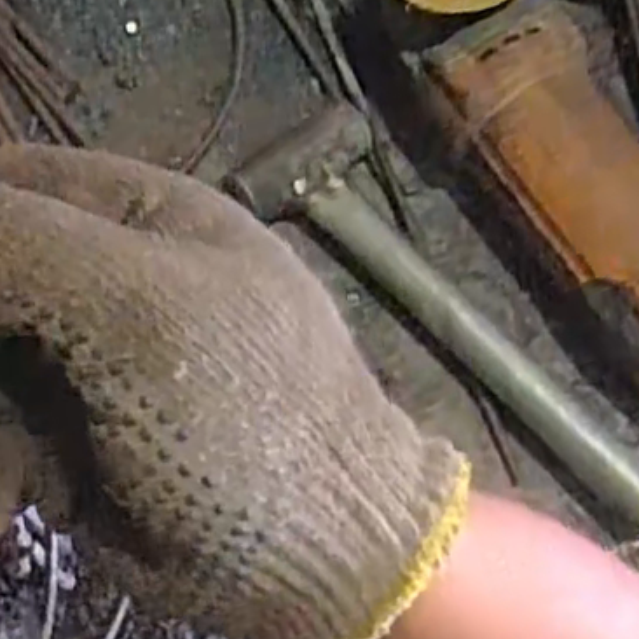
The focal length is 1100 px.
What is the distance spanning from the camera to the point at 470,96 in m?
0.491

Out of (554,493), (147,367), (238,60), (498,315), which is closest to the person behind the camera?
(147,367)

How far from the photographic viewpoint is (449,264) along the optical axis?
532 mm

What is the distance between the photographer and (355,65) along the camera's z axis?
23.08 inches

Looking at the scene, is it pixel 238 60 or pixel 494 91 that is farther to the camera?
pixel 238 60

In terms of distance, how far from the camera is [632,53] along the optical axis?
0.567 m

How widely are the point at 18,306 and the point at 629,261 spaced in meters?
0.320

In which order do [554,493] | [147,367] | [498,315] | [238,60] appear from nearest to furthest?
[147,367]
[554,493]
[498,315]
[238,60]

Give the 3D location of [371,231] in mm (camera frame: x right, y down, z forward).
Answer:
(23, -40, 509)

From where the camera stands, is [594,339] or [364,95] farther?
[364,95]

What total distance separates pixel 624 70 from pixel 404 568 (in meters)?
0.419

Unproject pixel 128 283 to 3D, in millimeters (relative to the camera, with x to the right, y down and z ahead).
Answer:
(-35, -7, 200)

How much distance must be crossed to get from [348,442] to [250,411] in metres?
0.025

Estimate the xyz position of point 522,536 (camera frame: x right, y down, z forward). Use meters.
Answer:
(0.045, 0.049, 0.246)

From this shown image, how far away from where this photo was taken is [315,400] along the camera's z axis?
0.213 metres

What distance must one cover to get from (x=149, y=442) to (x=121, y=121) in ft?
1.246

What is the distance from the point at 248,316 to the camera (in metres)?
0.209

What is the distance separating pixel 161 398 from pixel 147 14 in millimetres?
427

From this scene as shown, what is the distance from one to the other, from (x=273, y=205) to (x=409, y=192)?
0.237 ft

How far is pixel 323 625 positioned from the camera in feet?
0.745

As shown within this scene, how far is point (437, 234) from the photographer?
1.759 feet

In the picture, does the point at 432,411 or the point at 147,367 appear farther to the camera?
the point at 432,411

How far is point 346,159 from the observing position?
52.4cm
